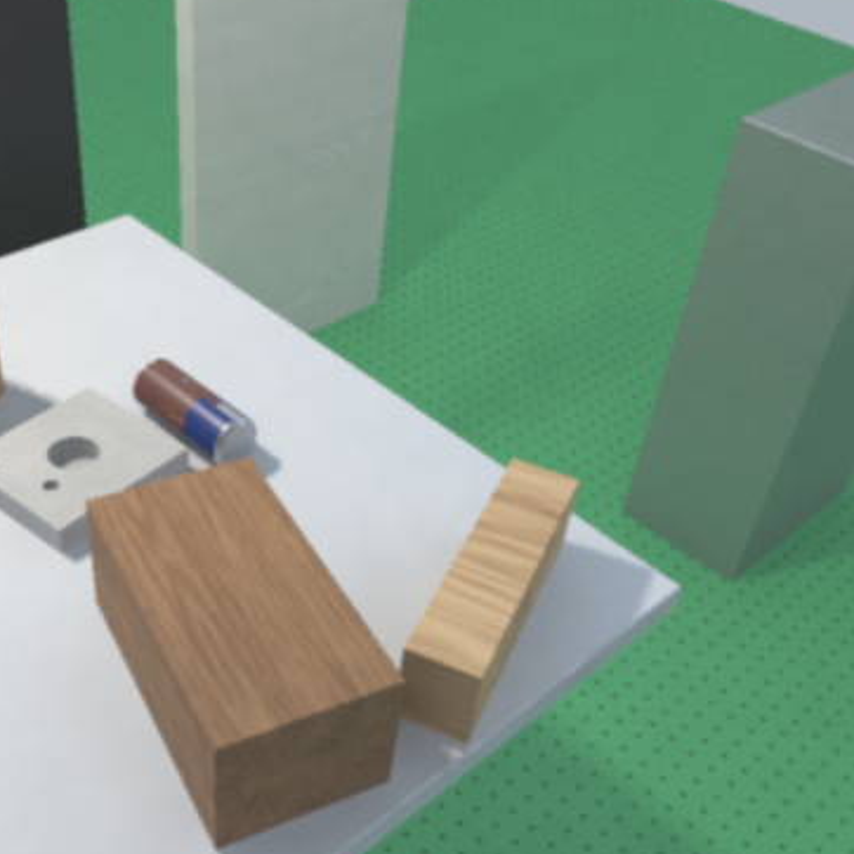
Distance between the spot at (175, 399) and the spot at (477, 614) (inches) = 15.5 in
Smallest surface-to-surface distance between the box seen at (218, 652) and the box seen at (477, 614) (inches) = 1.3 in
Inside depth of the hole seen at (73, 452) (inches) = 0.9 in
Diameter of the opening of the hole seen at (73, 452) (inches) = 1.9 in
